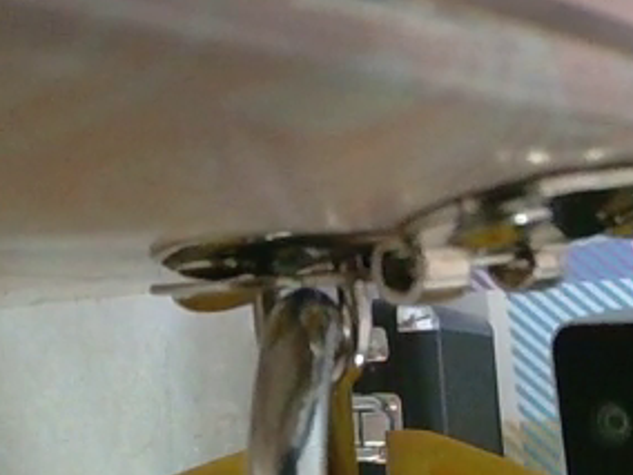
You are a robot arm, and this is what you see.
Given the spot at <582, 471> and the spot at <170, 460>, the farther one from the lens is the spot at <170, 460>.
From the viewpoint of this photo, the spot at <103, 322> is 10.0 inches away.
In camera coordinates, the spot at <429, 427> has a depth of 14.5 inches.
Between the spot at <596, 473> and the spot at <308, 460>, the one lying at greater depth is the spot at <596, 473>.
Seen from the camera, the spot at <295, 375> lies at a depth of 2.6 inches.
